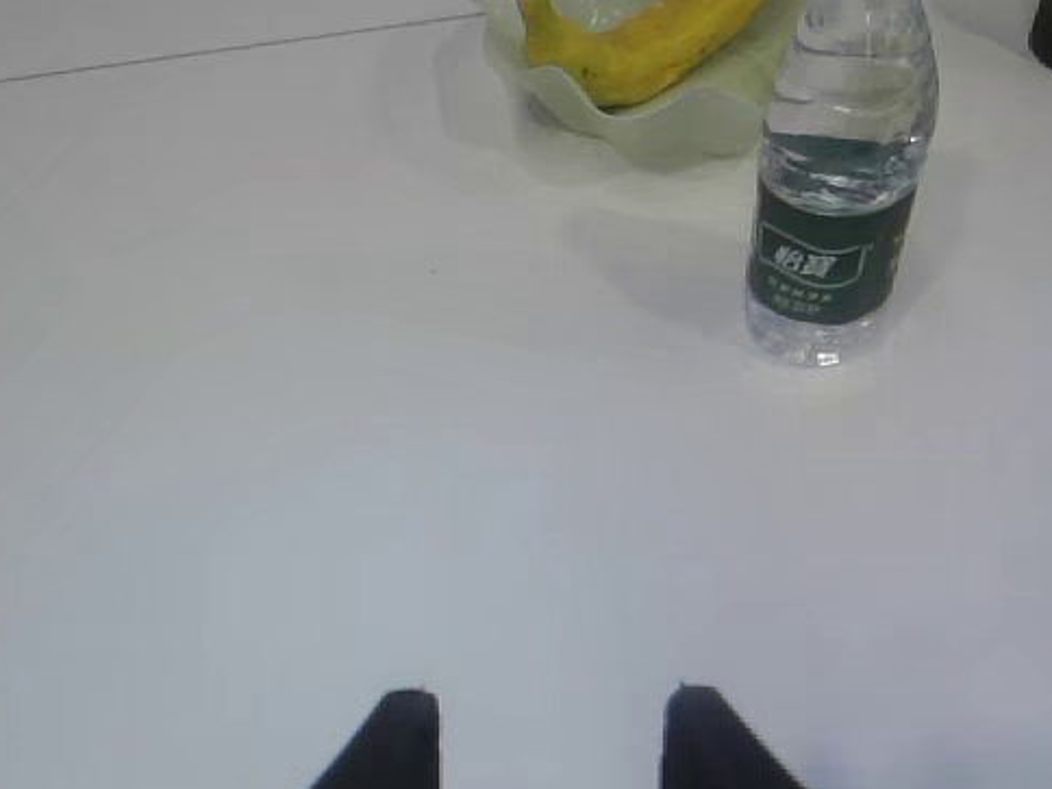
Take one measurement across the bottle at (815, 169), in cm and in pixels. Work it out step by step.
Actual size ≈ 5.8 cm
Endpoints: (760, 155), (913, 195)
Apparent size = √((913 - 760)² + (195 - 155)²) = 158 px
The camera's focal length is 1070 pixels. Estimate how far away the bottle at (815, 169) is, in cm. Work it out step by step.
Distance from the camera = focal length · actual size / apparent size = 1070 · 5.8 / 158 = 39.3 cm
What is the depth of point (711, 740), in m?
0.103
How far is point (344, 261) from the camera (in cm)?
51.9
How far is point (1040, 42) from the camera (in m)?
0.581
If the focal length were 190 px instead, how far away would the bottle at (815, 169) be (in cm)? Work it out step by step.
Distance from the camera = focal length · actual size / apparent size = 190 · 5.8 / 158 = 7.0 cm
